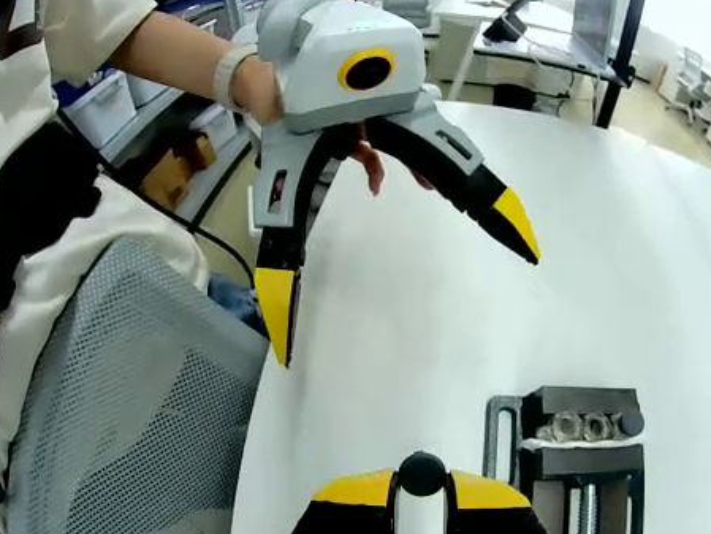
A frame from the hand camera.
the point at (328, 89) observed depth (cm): 14.5
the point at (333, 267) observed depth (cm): 32.6
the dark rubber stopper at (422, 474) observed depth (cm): 10.5
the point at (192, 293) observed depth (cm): 23.8
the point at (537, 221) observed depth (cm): 32.7
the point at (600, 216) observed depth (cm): 32.2
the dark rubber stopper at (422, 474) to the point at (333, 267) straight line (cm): 23.8
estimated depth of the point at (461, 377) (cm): 23.8
